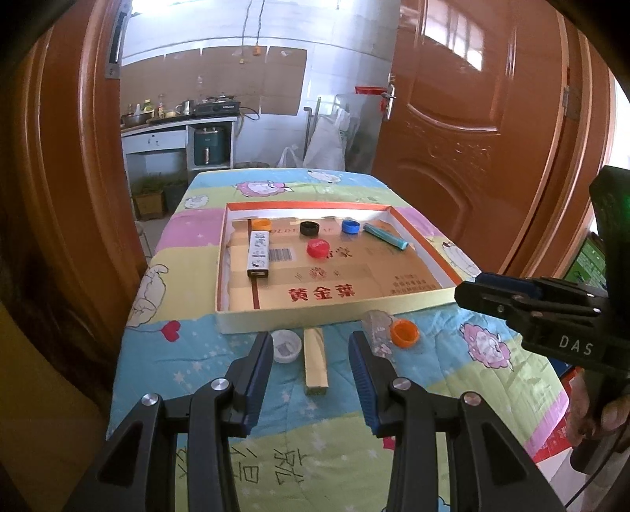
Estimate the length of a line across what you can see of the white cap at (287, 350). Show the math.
Real size ~ 3.1 cm
Edge pixels: (284, 329), (289, 363)
Apparent size = sqrt((289 - 284)**2 + (363 - 329)**2) = 34 px
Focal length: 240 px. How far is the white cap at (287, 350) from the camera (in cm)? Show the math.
Distance = focal length * real size / apparent size = 240 * 3.1 / 34 = 21.9 cm
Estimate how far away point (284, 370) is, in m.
0.196
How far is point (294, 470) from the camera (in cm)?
13.1
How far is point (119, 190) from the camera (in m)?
0.190
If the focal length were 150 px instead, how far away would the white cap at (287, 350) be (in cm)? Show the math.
Distance = focal length * real size / apparent size = 150 * 3.1 / 34 = 13.7 cm
